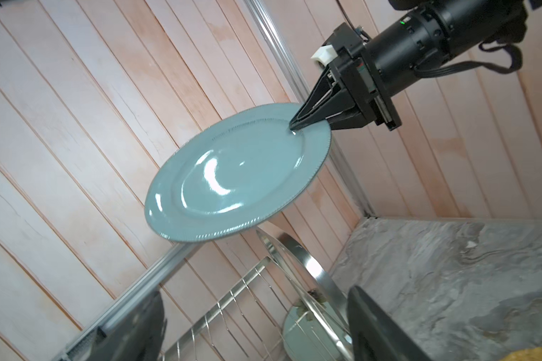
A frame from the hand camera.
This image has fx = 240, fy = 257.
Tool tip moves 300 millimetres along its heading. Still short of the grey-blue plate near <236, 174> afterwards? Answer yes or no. No
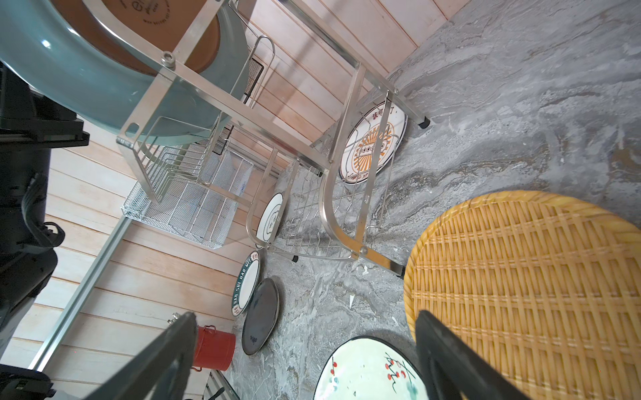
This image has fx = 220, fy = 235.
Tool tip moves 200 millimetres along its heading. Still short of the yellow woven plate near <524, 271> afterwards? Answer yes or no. No
